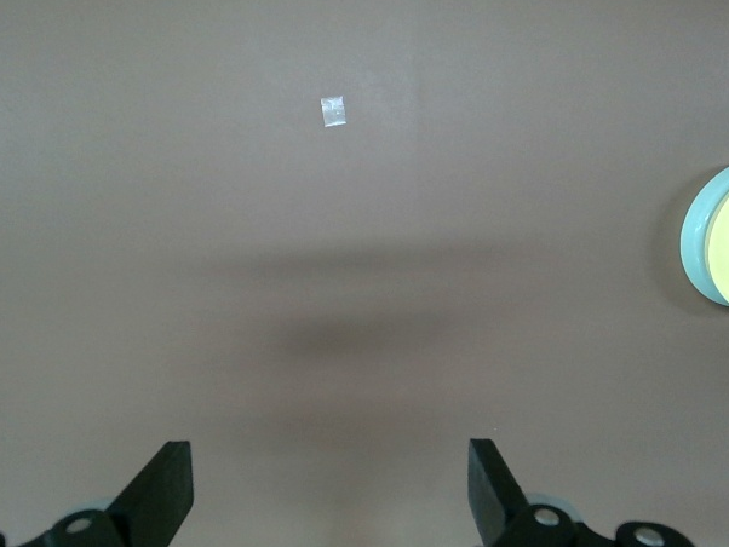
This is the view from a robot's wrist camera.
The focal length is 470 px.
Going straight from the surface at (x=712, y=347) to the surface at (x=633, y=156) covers 26.5 cm.
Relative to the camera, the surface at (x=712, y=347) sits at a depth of 58.3 cm.
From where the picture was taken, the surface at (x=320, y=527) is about 64.4 cm away.
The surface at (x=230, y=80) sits 50.7 cm from the camera.
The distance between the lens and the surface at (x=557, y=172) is 53.1 cm.
